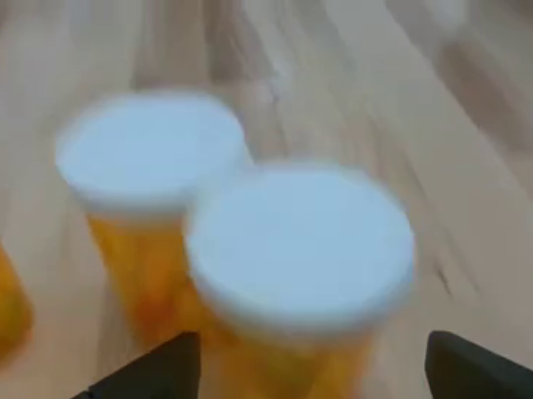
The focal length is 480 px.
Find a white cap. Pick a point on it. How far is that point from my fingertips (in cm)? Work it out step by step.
Where the fingertips would meet: at (316, 350), depth ≈ 10.9 cm
White cap: at (302, 240), depth ≈ 9.4 cm
Ahead = object depth - fingertip depth = 9.4 - 10.9 = -1.5 cm
Right of the fingertips ≈ -0.4 cm
Down from the fingertips ≈ -2.4 cm
Total distance = √(ahead² + right² + down²) = √((-1.5)² + (-0.4)² + (-2.4)²) = 2.9 cm
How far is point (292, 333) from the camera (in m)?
0.084
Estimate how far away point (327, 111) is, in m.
0.250
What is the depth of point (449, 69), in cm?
28.1
